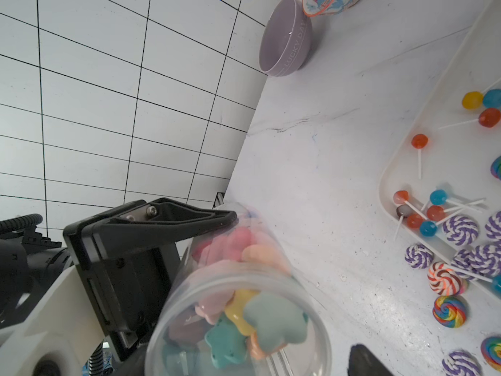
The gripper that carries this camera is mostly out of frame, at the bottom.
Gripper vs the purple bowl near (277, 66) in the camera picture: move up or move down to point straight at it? Up.
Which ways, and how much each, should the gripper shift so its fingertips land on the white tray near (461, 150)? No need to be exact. Right by 19 cm; up by 4 cm; forward by 17 cm.
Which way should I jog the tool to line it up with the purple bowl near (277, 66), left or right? Right.
